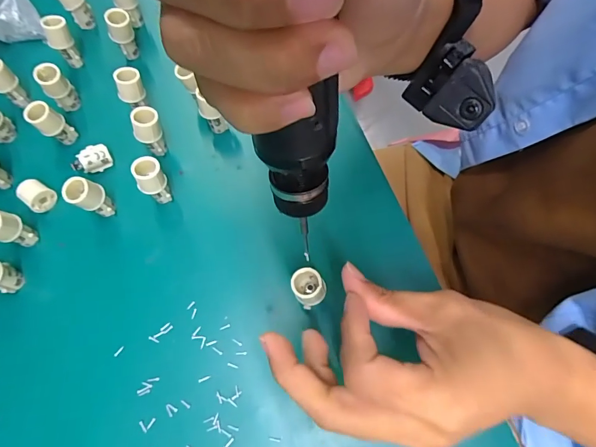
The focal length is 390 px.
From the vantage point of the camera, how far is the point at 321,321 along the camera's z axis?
0.270 m

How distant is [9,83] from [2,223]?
129mm

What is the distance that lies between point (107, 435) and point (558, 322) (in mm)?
320

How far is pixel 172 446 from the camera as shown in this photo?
0.801 feet

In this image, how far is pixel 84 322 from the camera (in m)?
0.274

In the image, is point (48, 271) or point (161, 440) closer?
point (161, 440)

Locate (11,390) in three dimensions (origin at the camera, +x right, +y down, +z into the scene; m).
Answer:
(-0.186, 0.109, 0.256)

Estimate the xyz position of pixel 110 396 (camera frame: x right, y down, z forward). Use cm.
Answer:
(-12.1, 11.2, 25.5)

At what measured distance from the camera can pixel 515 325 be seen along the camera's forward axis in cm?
18.8

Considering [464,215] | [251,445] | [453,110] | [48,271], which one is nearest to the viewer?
[453,110]

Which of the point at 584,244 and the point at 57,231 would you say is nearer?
the point at 584,244

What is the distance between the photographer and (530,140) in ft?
0.990

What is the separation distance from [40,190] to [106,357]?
0.136 meters

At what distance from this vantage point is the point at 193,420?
0.249 m

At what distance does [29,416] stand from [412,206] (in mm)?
417

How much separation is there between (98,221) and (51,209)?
3.9 cm

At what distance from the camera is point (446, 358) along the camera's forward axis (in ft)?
0.564

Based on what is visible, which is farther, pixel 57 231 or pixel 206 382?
pixel 57 231

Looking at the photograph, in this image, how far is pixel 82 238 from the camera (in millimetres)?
299

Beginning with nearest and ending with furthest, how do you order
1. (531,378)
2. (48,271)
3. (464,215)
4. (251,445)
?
1. (531,378)
2. (251,445)
3. (48,271)
4. (464,215)

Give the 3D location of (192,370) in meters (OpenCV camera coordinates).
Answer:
(-0.069, 0.097, 0.259)

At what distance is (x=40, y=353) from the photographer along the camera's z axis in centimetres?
26.5

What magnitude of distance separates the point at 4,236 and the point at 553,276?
1.335ft
